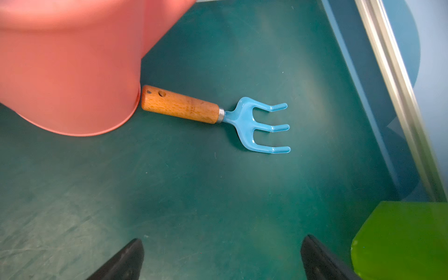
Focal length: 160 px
From the fingertips, the distance to the light-blue toy rake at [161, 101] comes to 5 inches.
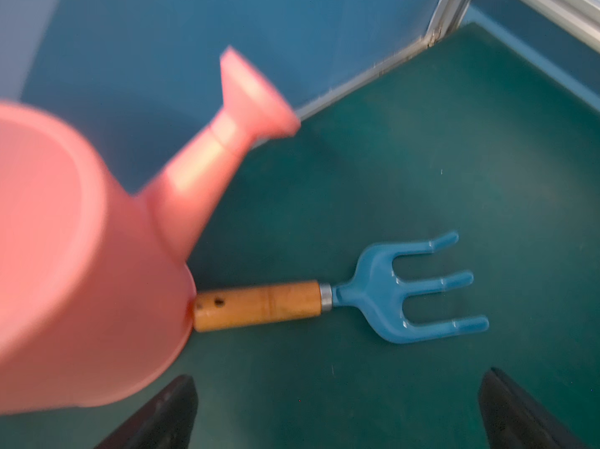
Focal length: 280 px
From the fingertips, the distance to the light-blue toy rake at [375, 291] comes to 4 inches.
